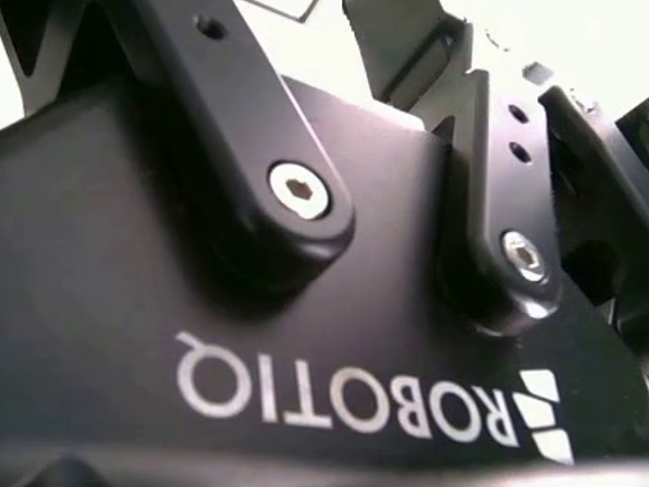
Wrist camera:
[request] Camera-to-point <220, 161> range?
A. 123 mm
B. 72 mm
[reply] B.
[request] Camera-to-point <235, 280> range?
A. 146 mm
B. 35 mm
C. 72 mm
[reply] C.
[request] Camera-to-point <43, 269> range?
A. 32 mm
B. 61 mm
C. 222 mm
D. 116 mm
[reply] B.
